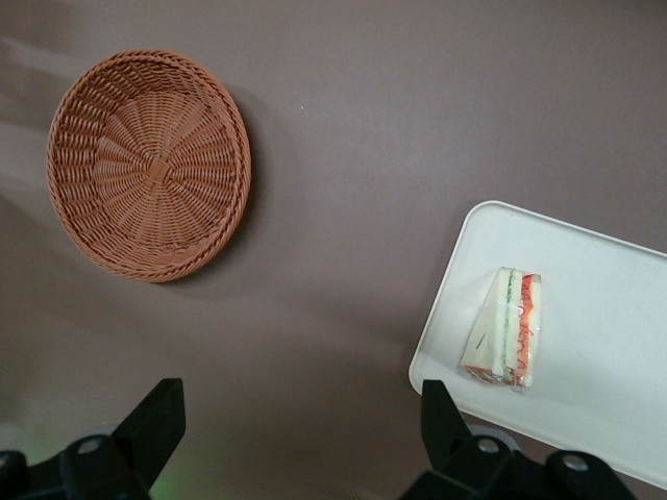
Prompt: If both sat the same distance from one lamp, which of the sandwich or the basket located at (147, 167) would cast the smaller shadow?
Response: the sandwich

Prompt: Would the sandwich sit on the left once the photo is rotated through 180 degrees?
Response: yes

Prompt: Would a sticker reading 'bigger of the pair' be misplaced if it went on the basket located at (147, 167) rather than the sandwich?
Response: no

